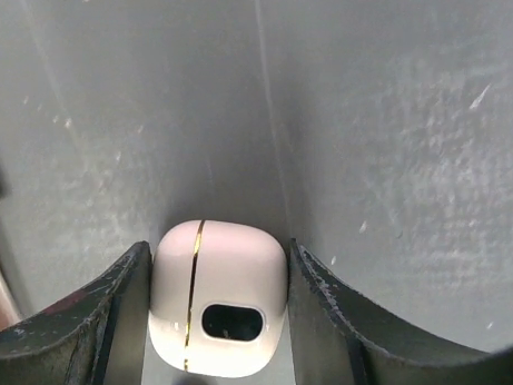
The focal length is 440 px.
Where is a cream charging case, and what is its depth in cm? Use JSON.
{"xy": [217, 312], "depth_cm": 13.4}
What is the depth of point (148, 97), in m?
0.145
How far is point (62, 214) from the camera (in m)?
0.162
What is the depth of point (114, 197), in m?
0.157
